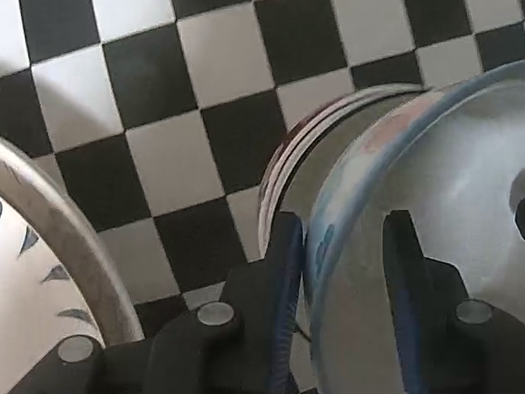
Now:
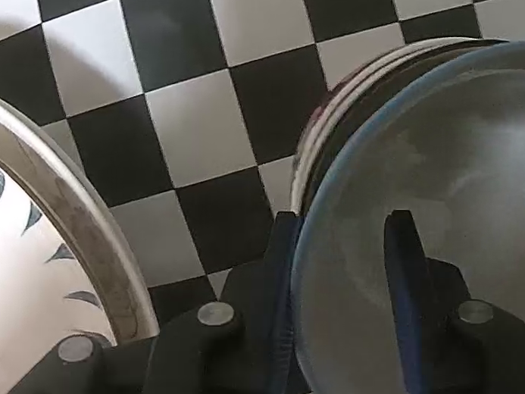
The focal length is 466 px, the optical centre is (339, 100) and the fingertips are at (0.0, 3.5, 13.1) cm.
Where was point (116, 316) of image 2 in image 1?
[105, 330]
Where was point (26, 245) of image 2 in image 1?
[21, 267]
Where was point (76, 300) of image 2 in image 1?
[68, 317]
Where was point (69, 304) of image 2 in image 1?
[60, 322]
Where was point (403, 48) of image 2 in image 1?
[358, 92]
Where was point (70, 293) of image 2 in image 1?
[62, 311]
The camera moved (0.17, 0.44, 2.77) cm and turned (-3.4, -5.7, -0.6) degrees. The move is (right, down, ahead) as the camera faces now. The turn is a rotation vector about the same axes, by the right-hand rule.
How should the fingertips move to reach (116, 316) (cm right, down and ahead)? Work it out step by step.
Same point in image 1: (105, 330)
Lens distortion: too large to triangulate
Depth by eye ≈ 14.2 cm
Right of the camera ≈ -8.1 cm
Down from the camera ≈ 7.8 cm
From the fingertips = (right, down, depth) - fingertips = (-8.1, 7.8, 14.2) - (0.0, 3.5, 13.1) = (-8.1, 4.3, 1.1) cm
Would the fingertips close on that exact spot? no
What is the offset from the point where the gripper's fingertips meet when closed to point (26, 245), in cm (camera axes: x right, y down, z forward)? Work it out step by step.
Same point in image 1: (21, 267)
Lens distortion: too large to triangulate
Depth by eye ≈ 15.4 cm
Right of the camera ≈ -12.9 cm
Down from the camera ≈ 6.0 cm
From the fingertips = (right, down, depth) - fingertips = (-12.9, 6.0, 15.4) - (0.0, 3.5, 13.1) = (-12.9, 2.5, 2.3) cm
Would the fingertips close on that exact spot? no
